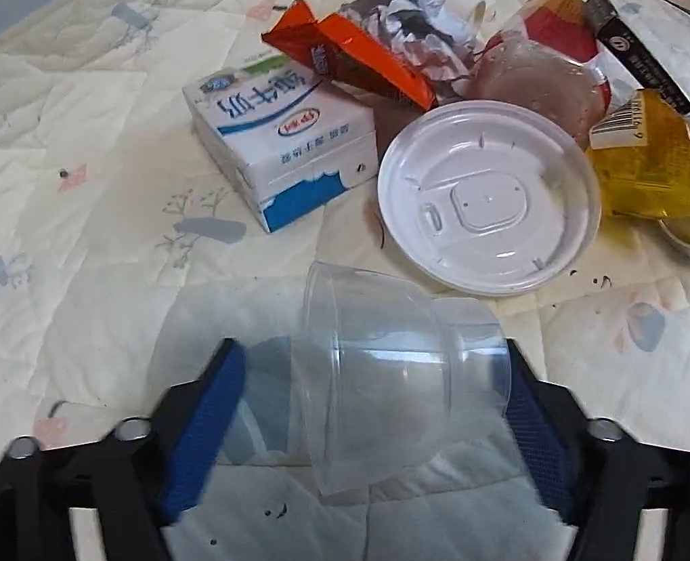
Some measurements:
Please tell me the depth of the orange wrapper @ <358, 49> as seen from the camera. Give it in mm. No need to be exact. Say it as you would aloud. One hundred forty-seven millimetres
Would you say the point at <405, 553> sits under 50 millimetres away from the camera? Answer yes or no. No
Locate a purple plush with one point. Not in the image
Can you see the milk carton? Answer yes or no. Yes
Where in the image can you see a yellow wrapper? <649, 158>
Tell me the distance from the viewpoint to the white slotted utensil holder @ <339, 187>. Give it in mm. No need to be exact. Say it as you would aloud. White slotted utensil holder not visible
